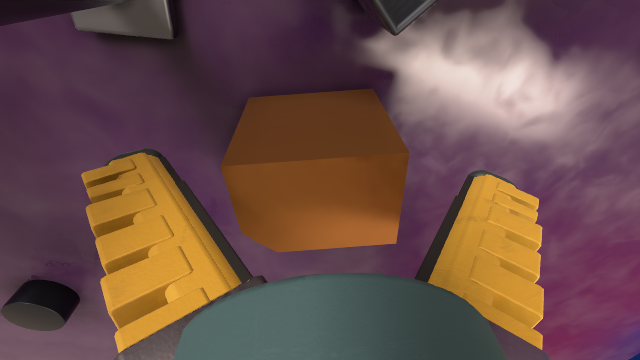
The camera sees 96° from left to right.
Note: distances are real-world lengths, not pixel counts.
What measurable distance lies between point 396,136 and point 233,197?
7.0 centimetres

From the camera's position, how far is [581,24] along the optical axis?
5.82 inches

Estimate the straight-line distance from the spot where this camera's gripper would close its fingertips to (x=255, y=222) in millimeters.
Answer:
31

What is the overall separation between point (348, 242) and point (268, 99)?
0.088 meters

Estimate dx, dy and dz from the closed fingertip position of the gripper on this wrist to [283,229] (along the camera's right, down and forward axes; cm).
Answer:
(-1.6, 1.7, 0.9)

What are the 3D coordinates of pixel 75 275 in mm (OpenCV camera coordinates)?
(-210, 82, 248)

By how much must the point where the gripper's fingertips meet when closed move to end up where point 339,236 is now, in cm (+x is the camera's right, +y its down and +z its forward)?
(0.9, 2.1, 1.3)

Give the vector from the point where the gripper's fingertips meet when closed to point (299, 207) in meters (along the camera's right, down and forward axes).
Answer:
(-0.009, 0.007, 0.002)

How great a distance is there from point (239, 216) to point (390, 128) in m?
0.074

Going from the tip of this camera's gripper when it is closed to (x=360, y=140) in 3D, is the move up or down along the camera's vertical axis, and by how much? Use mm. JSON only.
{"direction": "up", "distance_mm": 20}

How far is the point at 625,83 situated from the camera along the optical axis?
168mm

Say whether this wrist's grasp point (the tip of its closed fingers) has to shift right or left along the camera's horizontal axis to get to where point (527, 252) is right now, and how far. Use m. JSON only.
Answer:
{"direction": "right", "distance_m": 0.056}

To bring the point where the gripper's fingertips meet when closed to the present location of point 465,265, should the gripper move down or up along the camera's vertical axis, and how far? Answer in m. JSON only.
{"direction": "down", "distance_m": 0.017}

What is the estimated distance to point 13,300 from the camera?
0.233 metres

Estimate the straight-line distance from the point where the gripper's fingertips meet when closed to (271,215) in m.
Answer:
0.023

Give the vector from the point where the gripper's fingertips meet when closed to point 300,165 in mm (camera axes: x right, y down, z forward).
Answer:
(-7, -10, -11)

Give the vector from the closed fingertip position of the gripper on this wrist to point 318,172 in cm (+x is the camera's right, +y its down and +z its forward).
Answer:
(-0.1, -0.7, -0.8)

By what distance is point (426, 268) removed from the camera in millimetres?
73

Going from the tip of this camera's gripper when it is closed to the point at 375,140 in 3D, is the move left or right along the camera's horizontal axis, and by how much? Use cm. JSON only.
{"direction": "right", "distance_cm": 2.2}

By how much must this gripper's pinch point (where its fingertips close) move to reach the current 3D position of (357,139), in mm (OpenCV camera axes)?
(15, -21, -2)
